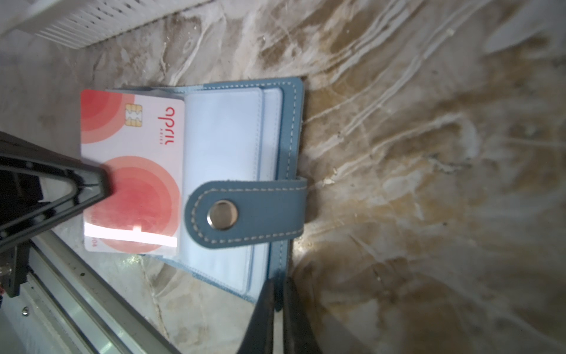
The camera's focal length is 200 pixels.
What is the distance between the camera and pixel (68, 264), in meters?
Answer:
0.191 m
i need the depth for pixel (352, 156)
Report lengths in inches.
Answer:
3.3 in
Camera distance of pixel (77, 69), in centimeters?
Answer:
17.1 cm
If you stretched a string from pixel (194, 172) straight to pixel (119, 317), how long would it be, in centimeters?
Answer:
14.6 cm
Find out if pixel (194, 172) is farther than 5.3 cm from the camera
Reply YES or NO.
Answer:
YES
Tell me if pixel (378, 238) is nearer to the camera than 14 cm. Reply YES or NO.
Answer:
YES
